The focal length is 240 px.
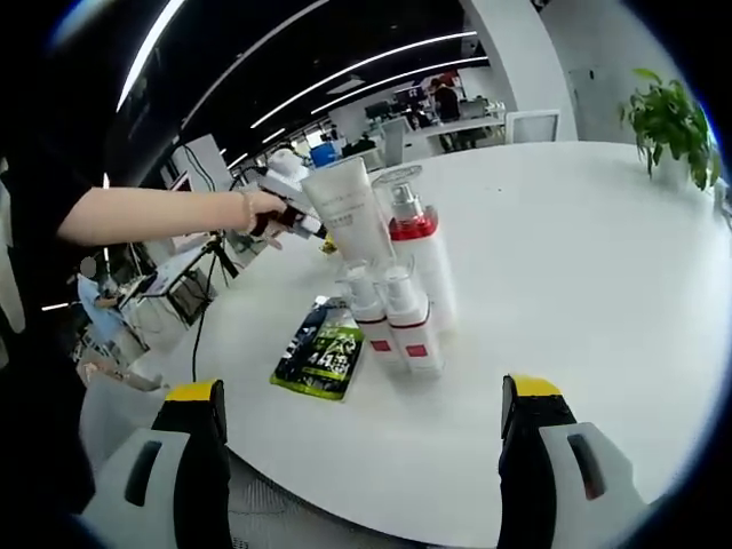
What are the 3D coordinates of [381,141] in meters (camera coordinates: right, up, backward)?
(0.212, 1.525, -2.442)

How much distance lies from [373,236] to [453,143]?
345.2 centimetres

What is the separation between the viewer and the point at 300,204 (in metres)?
0.376

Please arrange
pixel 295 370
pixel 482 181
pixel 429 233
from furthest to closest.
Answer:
pixel 482 181 → pixel 295 370 → pixel 429 233

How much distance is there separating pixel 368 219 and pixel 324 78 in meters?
5.409

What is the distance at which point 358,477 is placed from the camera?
0.149 metres

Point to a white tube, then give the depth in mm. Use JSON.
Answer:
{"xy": [344, 213], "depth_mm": 202}

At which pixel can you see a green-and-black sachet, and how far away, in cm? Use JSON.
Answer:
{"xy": [320, 350], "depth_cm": 28.6}

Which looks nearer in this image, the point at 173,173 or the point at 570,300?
the point at 570,300

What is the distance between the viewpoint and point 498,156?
699 mm

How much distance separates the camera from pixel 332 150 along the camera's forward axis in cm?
267.4

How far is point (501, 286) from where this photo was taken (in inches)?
10.17

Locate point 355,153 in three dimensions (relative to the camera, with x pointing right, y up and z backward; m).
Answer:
(-0.086, 1.384, -2.506)

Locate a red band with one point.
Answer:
(413, 227)

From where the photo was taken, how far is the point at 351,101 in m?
4.643

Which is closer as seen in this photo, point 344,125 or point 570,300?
point 570,300

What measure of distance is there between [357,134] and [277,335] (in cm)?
573.1

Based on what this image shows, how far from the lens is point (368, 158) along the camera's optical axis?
100.82 inches

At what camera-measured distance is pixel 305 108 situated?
4.531 metres

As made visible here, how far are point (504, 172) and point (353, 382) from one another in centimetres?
65.5
